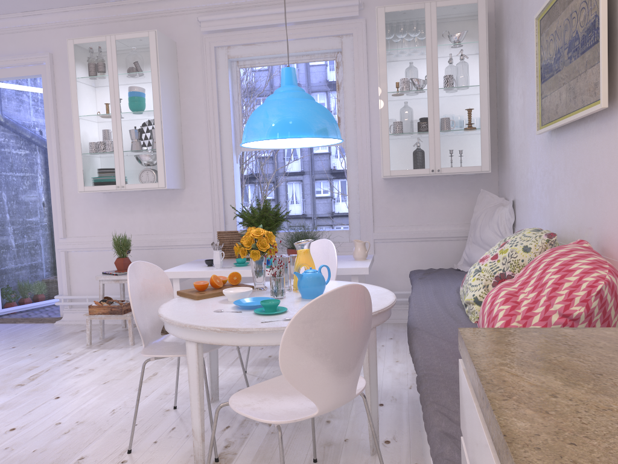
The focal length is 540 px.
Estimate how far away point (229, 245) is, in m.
4.523
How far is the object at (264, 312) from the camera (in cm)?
232.3
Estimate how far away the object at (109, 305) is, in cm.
434.2
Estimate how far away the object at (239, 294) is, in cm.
263.4
